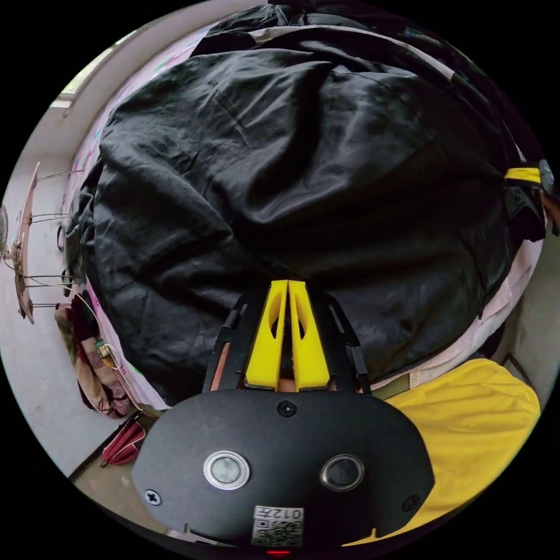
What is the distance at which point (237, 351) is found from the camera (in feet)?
0.234

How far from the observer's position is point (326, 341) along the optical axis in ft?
0.253

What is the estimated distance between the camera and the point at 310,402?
1.87 inches

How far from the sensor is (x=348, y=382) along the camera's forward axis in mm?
59

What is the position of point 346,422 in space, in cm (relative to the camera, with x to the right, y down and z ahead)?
(2.2, 4.7, 4.1)

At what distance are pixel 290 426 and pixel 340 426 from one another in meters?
0.017

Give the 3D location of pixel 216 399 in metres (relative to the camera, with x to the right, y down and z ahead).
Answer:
(-0.023, 0.041, 0.047)

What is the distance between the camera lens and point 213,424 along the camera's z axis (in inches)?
1.56

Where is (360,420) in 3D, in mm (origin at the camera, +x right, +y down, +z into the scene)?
(27, 47, 41)

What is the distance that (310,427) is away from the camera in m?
0.041

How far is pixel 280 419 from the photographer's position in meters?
0.043

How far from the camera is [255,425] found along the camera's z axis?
41 millimetres

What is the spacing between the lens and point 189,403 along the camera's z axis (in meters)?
0.045
